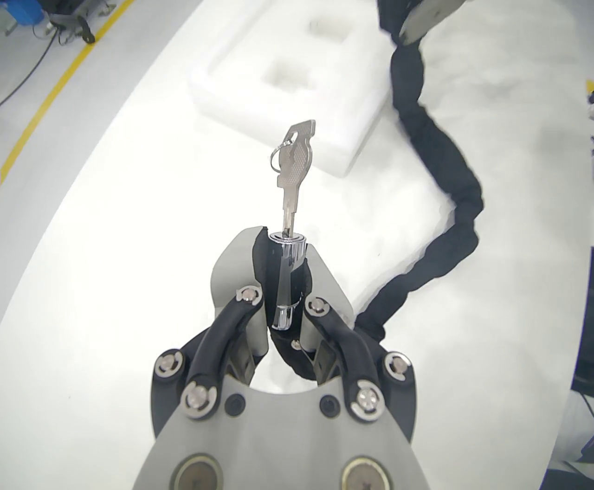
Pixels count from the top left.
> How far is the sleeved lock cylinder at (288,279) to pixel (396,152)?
~22.6 centimeters.
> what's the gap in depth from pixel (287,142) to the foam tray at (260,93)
~13.3 centimeters.
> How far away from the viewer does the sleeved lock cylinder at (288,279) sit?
~10.6 centimeters.
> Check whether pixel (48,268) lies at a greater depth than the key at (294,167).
Yes.
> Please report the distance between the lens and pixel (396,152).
~24.7 centimeters.
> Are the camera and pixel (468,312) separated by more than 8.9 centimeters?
Yes.
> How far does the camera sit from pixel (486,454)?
~17.9 centimeters.
